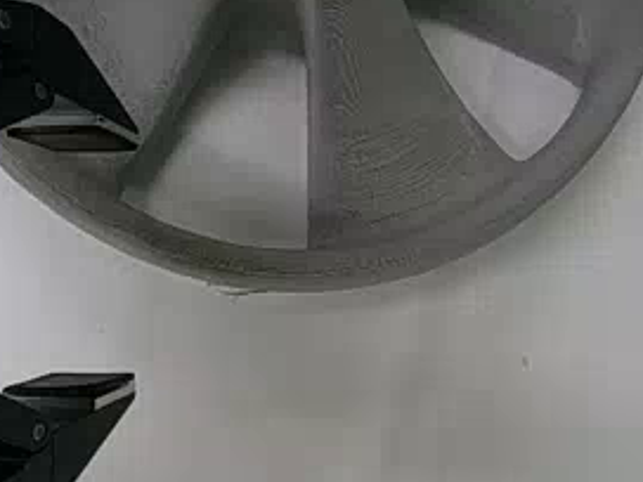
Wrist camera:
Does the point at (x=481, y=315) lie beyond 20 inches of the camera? Nope.
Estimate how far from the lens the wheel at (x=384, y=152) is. I'd estimate 8.9 inches.
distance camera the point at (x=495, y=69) Approximately 9.3 inches.
